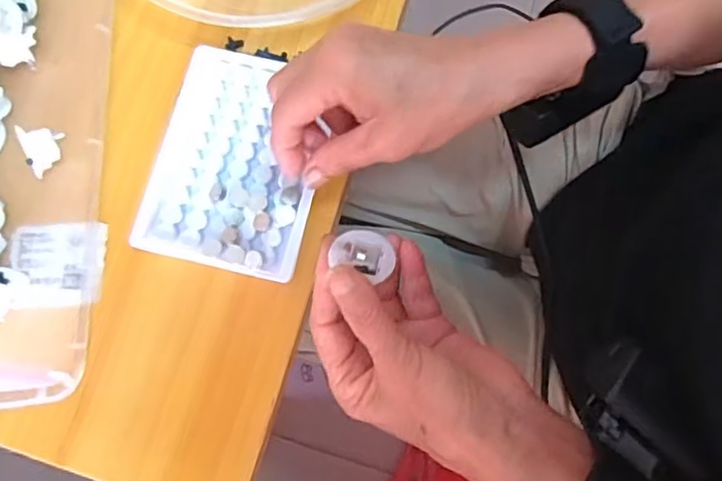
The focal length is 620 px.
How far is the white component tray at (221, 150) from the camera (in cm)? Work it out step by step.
Opposite edges: (262, 55), (209, 265)
Physical size ≈ 13.2 cm
Apparent size = √((262 - 209)² + (265 - 55)²) = 217 px
Depth = focal length · physical size / apparent size = 620 · 13.2 / 217 = 37.7 cm
